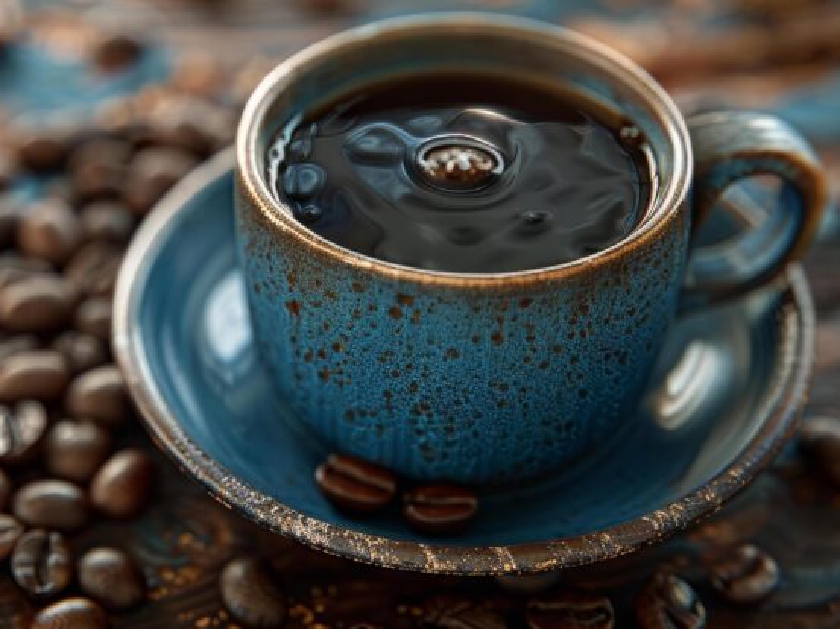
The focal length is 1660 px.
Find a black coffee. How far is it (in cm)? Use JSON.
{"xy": [462, 175], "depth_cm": 28.9}
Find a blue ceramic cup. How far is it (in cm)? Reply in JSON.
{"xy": [502, 325], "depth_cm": 26.3}
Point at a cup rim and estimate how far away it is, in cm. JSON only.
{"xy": [476, 26], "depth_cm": 30.5}
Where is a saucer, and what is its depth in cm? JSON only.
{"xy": [517, 524], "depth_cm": 29.0}
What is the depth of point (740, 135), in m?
0.287
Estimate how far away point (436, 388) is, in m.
0.275
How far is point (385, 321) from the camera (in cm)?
26.7
